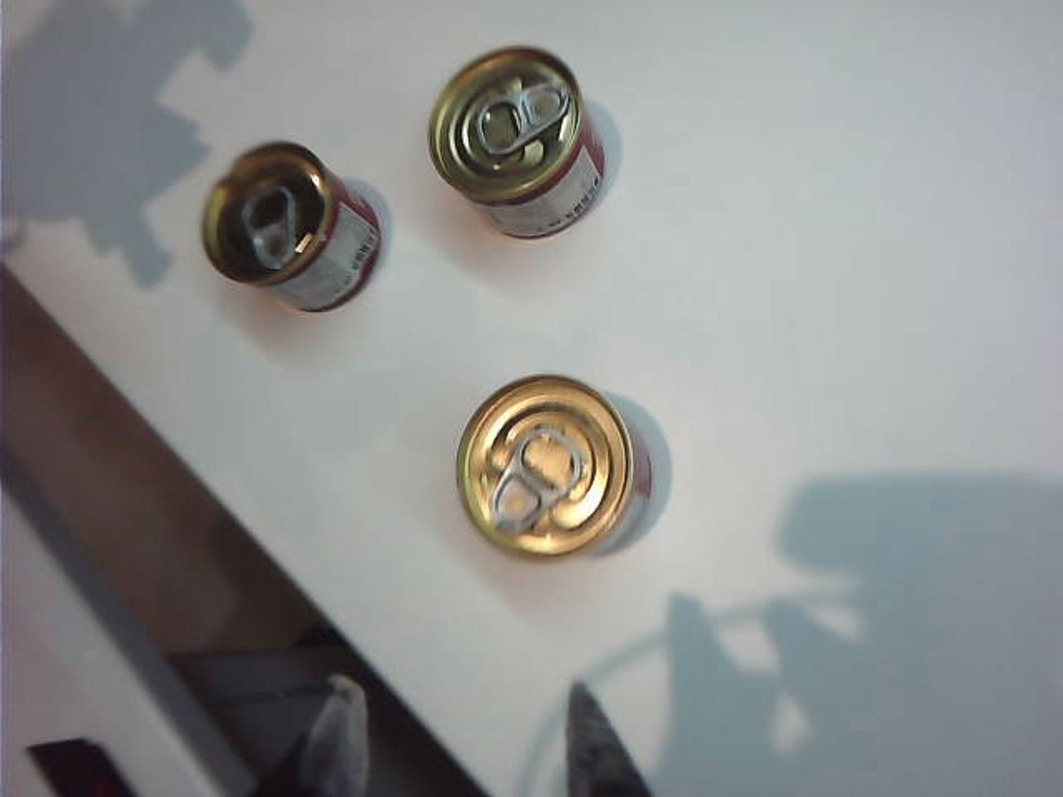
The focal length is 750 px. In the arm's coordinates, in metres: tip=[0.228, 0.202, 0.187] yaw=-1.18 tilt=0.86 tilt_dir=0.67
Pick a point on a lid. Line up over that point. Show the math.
Lid: pixel (543, 452)
Spot straight below the gripper: (668, 640)
Offset right in the image: about -0.031 m
Offset up in the image: about 0.054 m
Image right, in the arm's axes = (cos(yaw), sin(yaw)) = (cos(-1.18), sin(-1.18)) = (0.381, -0.925)
Image up, in the arm's axes = (-sin(yaw), cos(yaw)) = (0.925, 0.381)
Move = offset right * image right + offset up * image up = -0.031 * (0.381, -0.925) + 0.054 * (0.925, 0.381) = (0.038, 0.049) m
New position = tip + move = (0.228, 0.202) + (0.038, 0.049) = (0.266, 0.251) m
Length of the move = sqrt(0.038^2 + 0.049^2) = 0.062 m
Lined up before the move (within 0.02 m)? 0.062 >= 0.02, so no
